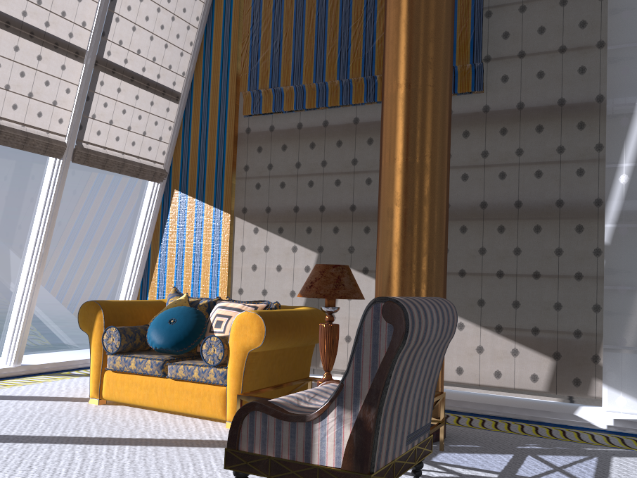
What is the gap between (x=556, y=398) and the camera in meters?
5.43

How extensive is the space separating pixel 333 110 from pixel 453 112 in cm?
128

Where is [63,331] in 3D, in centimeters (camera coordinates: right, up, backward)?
(-1211, -441, -2953)

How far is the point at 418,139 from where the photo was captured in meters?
4.24

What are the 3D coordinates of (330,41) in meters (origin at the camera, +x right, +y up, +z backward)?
(0.13, 2.03, -6.48)

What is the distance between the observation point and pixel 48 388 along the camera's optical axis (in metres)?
5.54

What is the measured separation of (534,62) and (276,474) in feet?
15.1

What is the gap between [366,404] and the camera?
2350 millimetres

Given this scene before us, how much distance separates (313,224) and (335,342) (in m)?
2.70

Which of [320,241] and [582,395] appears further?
[320,241]

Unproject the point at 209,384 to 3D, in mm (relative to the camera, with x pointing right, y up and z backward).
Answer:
(-780, -1039, -4431)

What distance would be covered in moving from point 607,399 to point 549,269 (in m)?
1.17

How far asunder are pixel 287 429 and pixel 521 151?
4036 millimetres

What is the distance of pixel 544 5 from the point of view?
224 inches

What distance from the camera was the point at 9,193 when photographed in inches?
1078

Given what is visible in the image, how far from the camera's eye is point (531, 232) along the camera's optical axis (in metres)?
5.57

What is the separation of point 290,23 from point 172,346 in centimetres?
382

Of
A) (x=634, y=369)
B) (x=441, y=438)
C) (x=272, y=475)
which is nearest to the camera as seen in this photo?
(x=272, y=475)

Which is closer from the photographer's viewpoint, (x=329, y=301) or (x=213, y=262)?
(x=329, y=301)

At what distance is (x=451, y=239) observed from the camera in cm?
589

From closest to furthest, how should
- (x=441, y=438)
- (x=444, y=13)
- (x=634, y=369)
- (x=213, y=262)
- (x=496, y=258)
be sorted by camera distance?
(x=441, y=438) → (x=444, y=13) → (x=634, y=369) → (x=496, y=258) → (x=213, y=262)

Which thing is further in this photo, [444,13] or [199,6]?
[199,6]

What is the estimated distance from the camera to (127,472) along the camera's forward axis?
3.22 m
